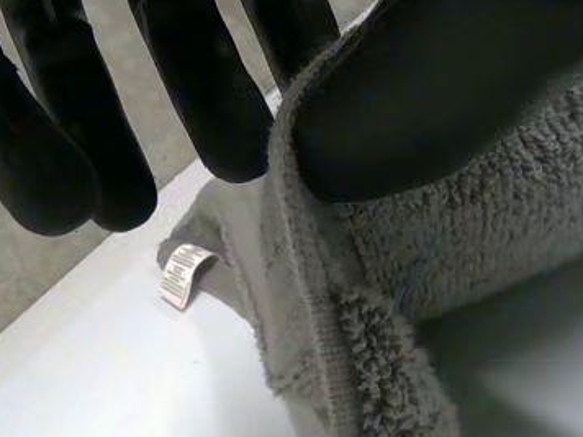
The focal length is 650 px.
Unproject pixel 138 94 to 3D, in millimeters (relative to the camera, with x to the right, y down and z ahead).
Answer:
(-160, -130, 664)

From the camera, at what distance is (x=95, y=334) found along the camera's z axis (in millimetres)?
448

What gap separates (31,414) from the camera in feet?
1.31

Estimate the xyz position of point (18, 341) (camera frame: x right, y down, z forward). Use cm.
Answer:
(-24.8, 11.2, 56.2)

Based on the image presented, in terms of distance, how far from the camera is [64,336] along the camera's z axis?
0.49 m

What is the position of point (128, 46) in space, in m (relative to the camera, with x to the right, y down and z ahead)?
(-0.168, -0.177, 0.653)

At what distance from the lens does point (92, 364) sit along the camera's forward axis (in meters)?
0.41

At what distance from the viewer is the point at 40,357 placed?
484mm

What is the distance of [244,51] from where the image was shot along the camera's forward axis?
70.4 centimetres

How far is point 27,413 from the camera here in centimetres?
40.4

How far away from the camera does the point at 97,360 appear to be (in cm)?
40.4

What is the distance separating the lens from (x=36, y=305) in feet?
2.05
